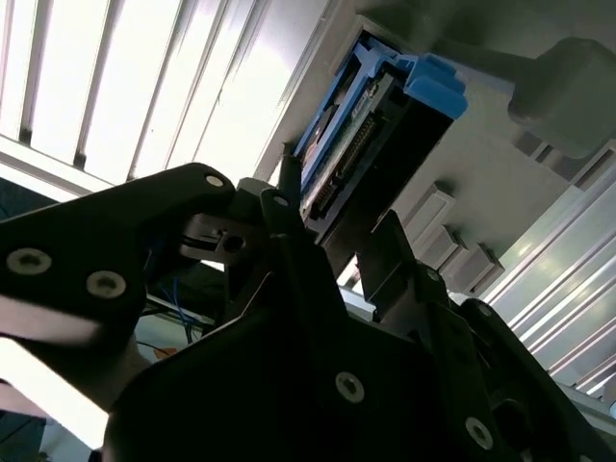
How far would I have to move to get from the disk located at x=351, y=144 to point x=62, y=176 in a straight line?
26.9 cm
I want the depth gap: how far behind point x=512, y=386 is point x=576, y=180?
15.3 cm
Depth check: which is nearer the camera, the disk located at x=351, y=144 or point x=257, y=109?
the disk located at x=351, y=144
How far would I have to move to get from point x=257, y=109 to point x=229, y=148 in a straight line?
3.6 cm
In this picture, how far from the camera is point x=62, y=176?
29.3 cm
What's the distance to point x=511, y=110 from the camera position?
12.8 cm
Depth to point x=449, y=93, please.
9.8 cm
